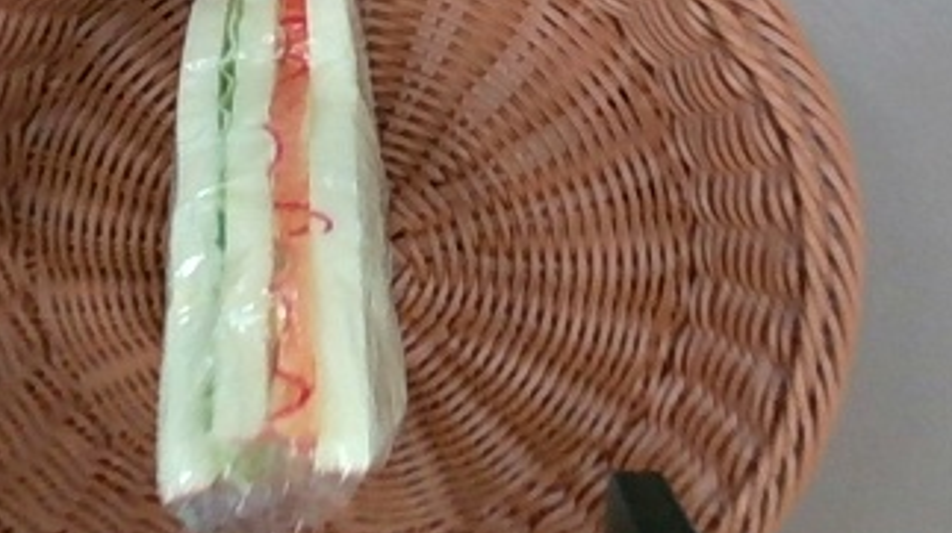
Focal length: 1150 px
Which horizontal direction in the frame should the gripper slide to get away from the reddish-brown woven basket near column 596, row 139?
left
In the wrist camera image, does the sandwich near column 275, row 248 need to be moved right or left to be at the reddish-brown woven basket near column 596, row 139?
right
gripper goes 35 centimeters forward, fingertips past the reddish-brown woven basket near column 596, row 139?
yes
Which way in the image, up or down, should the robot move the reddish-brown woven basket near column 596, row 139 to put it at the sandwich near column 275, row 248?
down
